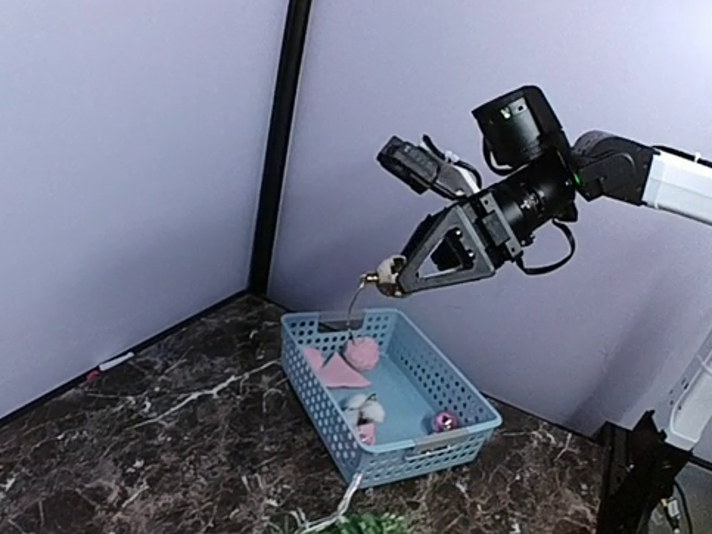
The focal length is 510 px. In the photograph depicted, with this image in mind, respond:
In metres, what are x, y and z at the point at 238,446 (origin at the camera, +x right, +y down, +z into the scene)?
(-0.145, 0.222, 0.589)

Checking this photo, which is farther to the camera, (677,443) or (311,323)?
(311,323)

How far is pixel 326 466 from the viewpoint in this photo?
59.0 centimetres

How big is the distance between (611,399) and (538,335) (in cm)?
17.6

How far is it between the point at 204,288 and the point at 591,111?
2.348ft

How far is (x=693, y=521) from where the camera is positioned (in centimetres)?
57.6

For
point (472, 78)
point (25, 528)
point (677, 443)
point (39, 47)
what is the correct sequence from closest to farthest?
point (25, 528) < point (39, 47) < point (677, 443) < point (472, 78)

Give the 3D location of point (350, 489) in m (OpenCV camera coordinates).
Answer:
(-0.004, 0.256, 0.547)

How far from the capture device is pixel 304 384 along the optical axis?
2.190 feet

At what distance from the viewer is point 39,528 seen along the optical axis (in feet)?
1.302

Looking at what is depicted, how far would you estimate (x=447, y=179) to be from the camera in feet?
1.433

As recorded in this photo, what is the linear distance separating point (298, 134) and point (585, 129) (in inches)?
19.88

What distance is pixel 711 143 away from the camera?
0.609 metres

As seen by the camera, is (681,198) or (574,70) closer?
(681,198)

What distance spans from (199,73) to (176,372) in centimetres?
44.7

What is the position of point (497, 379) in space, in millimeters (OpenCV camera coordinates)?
(257, 200, 875)

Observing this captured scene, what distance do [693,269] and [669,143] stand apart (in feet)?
0.636

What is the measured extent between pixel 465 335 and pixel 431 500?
0.367 metres

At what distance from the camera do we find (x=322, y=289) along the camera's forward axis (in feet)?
3.240

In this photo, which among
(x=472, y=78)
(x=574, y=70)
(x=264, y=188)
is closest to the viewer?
(x=574, y=70)

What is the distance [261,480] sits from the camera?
0.547 metres

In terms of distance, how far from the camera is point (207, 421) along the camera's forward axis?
617mm

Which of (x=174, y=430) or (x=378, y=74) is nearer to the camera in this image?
(x=174, y=430)
